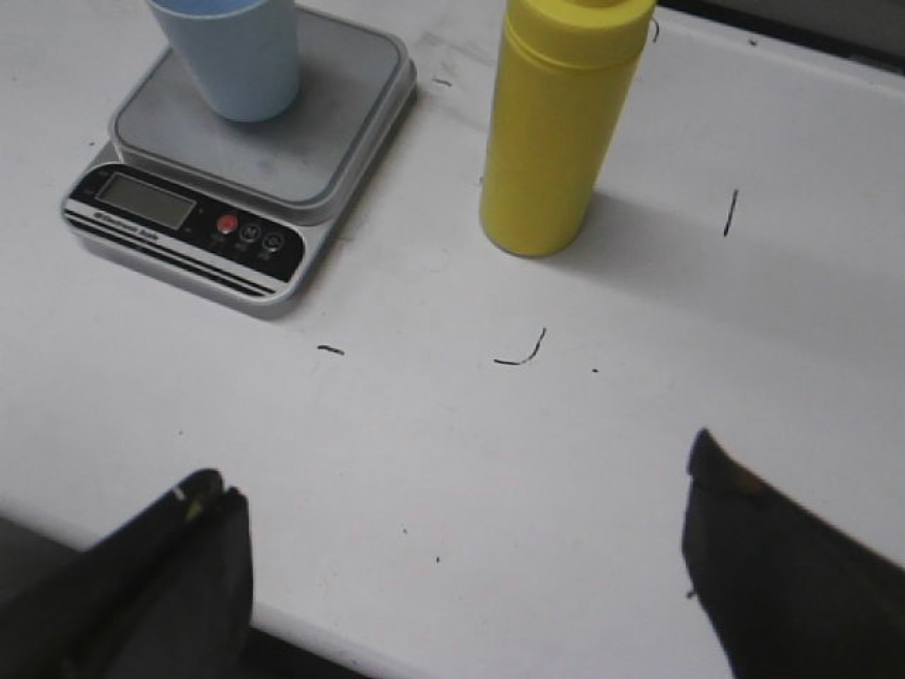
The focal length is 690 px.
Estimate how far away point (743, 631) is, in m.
0.095
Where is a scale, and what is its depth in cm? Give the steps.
Position in the image: (224, 208)
Edges: (140, 83), (348, 206)
Span in the image = √((348 − 140)² + (206 − 83)²) = 242 px
Real span ≈ 14.7 cm
Distance = focal length × real span ÷ span in the image = 690 × 14.7 ÷ 242 = 41.9 cm
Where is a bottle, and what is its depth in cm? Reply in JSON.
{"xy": [570, 53], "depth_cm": 28.2}
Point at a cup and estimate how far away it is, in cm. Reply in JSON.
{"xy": [236, 48], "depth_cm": 34.8}
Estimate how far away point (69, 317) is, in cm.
38.9
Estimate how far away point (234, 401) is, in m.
0.369
